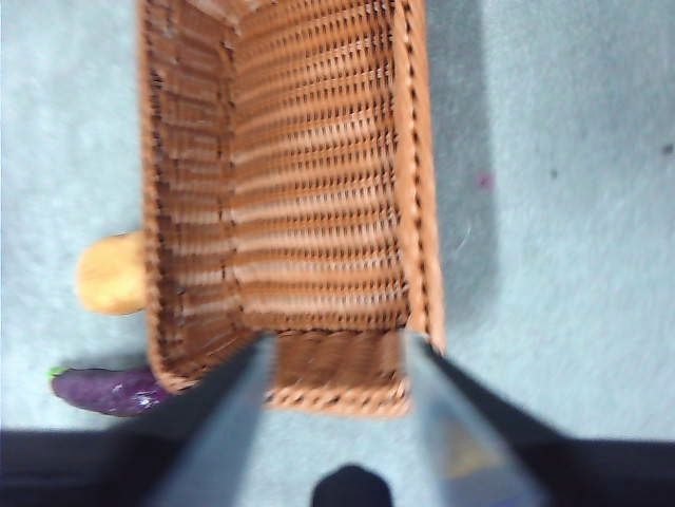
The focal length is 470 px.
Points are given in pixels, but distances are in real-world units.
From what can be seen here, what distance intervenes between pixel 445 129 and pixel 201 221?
0.16 m

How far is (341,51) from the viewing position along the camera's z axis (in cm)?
29.4

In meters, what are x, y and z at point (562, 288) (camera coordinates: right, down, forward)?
(0.118, 0.020, 0.260)

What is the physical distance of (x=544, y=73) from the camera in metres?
0.27

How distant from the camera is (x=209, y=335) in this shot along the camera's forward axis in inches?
11.72

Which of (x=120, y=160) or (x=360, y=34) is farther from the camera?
(x=120, y=160)

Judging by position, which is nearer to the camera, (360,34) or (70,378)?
(360,34)

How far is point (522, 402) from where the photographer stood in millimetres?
269

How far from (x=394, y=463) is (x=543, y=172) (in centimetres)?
22.9

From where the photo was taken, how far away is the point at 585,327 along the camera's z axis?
255 millimetres

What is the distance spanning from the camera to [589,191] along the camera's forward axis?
255 millimetres

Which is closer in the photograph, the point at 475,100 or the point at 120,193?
the point at 475,100

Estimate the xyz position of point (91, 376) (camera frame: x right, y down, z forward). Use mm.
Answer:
(-199, 97, 373)

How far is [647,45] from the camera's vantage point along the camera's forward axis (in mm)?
244

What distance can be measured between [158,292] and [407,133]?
16.6 cm

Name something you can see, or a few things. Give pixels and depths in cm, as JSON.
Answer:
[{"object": "potato", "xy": [111, 275], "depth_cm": 33.8}, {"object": "basket", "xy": [317, 190], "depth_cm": 29.4}]

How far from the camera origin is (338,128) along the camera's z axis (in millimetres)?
291

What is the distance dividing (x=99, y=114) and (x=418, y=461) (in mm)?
456
